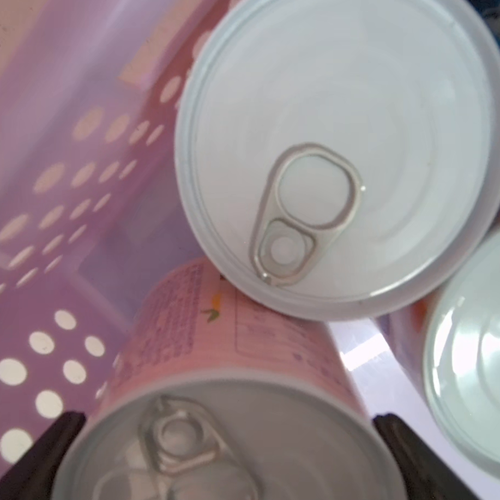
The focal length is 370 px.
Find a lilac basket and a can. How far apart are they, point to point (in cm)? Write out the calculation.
Lilac basket: at (70, 132), depth ≈ 7.6 cm
Can: at (346, 132), depth ≈ 8.3 cm
Gap in the image plane ≈ 6.0 cm
Depth gap = 8.3 − 7.6 = 0.7 cm
Straight-line distance = √(gap in the image plane² + depth gap²) = √(6.0² + 0.7²) = 6.0 cm
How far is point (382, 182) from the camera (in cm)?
8.6
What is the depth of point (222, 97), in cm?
8.3
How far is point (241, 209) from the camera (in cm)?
9.0
